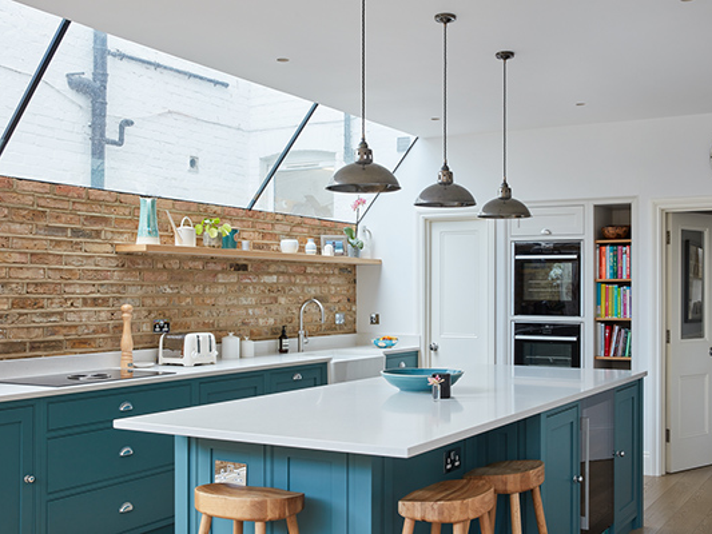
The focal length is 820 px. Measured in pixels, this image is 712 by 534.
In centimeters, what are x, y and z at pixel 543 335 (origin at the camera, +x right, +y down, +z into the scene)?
(146, 54, 634)

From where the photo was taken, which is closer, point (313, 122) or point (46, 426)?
point (46, 426)

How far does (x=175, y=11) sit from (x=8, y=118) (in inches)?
43.9

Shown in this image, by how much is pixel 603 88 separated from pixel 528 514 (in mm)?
2847

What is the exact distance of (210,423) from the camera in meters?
2.78

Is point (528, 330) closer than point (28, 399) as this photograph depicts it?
No

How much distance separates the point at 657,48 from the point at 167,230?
3.11 meters

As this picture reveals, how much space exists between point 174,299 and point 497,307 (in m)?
2.61

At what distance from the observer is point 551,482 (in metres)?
3.44

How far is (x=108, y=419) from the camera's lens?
4.12m

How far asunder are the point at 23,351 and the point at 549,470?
2.76m

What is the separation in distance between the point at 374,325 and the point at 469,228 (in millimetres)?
1188

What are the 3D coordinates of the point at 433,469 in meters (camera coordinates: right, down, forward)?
(0.30, 0.78, 3.14)

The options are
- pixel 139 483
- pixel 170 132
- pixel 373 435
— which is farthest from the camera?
pixel 170 132

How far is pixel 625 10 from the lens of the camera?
3614 millimetres

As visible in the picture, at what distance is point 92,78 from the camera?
177 inches

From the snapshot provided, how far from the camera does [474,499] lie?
8.60 ft

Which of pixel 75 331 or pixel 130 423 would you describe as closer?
pixel 130 423

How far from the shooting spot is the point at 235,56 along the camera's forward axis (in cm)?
447

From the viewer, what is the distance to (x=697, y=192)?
225 inches

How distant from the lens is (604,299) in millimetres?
6161

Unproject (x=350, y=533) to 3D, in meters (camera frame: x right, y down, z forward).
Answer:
(-0.02, 0.85, 2.63)

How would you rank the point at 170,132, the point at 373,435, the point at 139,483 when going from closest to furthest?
the point at 373,435
the point at 139,483
the point at 170,132
